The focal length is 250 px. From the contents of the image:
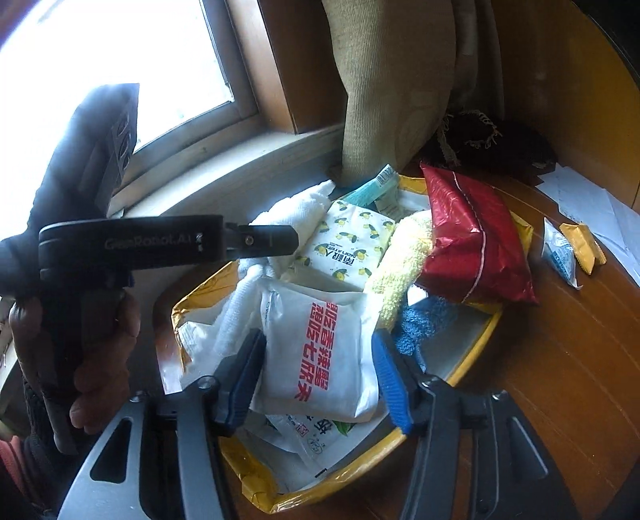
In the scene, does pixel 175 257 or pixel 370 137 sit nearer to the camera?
pixel 175 257

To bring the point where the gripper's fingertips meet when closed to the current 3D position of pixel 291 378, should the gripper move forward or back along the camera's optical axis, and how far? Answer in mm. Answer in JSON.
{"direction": "back", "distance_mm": 22}

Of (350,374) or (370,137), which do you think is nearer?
(350,374)

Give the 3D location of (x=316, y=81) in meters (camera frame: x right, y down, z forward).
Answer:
(-0.003, -0.231, 0.238)

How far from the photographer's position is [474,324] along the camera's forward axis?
135mm

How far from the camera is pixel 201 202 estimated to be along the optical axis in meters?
0.24

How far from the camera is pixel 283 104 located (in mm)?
254

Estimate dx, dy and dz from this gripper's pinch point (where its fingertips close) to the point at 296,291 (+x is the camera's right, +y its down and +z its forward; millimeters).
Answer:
(-14, -25, 6)

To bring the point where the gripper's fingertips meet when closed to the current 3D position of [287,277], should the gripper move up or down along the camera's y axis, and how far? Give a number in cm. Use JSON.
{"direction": "up", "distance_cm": 3.1}

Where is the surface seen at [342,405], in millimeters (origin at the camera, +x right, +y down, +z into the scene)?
(11, 65, 105)

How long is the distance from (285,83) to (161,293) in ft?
1.00

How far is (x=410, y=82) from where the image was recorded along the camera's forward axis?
20.9 centimetres

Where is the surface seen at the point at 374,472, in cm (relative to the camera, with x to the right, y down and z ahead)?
(3.5, 12.8, 11.3)

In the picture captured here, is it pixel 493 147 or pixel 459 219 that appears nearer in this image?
pixel 459 219

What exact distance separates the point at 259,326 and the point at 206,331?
52 millimetres

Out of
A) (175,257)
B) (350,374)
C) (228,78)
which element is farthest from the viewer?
(228,78)

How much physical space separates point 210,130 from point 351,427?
389mm

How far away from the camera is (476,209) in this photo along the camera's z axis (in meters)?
0.15

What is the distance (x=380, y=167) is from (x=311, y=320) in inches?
9.05

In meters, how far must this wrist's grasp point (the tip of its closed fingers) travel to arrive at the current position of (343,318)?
0.02

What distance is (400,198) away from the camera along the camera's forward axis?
10.65 inches

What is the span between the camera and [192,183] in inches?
9.82

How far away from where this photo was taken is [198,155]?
0.30m

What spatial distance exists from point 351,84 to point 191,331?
282 mm

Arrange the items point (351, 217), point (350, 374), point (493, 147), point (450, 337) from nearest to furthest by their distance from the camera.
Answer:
point (350, 374)
point (450, 337)
point (351, 217)
point (493, 147)

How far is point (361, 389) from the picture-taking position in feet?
0.36

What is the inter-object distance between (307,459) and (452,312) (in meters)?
0.12
